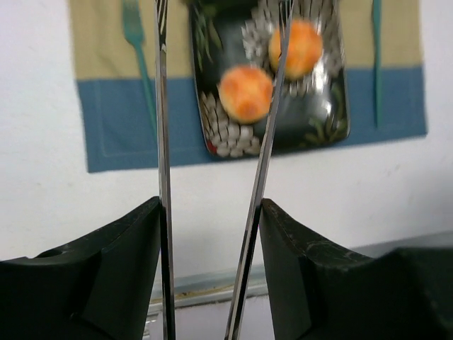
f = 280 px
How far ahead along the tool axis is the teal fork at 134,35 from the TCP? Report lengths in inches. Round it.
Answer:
around 10 inches
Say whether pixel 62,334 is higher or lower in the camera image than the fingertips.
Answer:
lower
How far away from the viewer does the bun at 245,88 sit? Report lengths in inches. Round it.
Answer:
around 12 inches
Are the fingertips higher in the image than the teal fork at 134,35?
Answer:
no
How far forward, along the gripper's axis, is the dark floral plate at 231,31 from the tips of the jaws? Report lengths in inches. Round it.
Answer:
around 11 inches
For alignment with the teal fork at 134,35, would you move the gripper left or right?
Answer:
left
